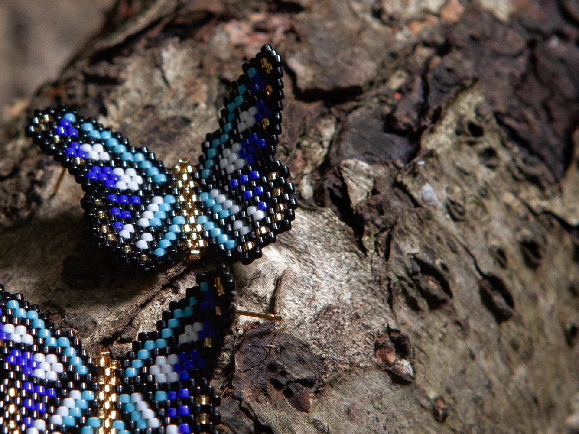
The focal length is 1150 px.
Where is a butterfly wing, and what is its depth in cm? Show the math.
Position in the image: (247, 166)
Endpoints: (237, 258), (266, 44)
Size in pixels = √((266 - 237)² + (258 - 44)²) = 216 px
Real size ≈ 2.4 cm
Depth = focal length · real size / size in pixels = 1150 · 2.4 / 216 = 12.8 cm
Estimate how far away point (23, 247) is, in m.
0.136
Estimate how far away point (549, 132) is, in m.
0.148
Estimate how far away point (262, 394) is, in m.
0.122
